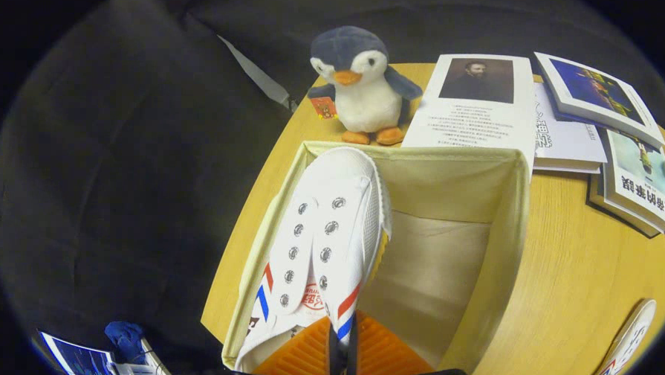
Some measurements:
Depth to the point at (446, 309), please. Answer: 24.1 centimeters
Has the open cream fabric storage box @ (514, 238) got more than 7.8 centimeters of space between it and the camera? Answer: yes
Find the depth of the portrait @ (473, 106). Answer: 27.3 centimeters
